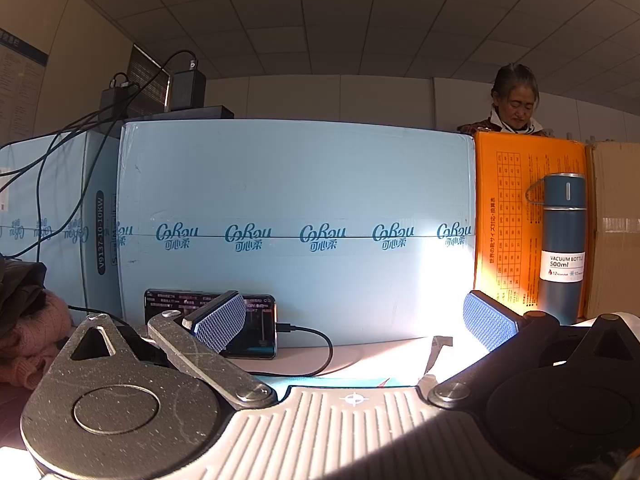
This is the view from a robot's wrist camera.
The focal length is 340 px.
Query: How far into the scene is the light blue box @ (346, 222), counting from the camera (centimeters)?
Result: 39.0 centimeters
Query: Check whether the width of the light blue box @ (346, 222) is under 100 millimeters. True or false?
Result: False
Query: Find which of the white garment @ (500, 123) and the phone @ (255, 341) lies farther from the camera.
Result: The white garment
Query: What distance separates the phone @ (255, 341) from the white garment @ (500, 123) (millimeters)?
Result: 1096 millimeters
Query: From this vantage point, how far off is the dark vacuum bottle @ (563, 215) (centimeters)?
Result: 36.7 centimeters
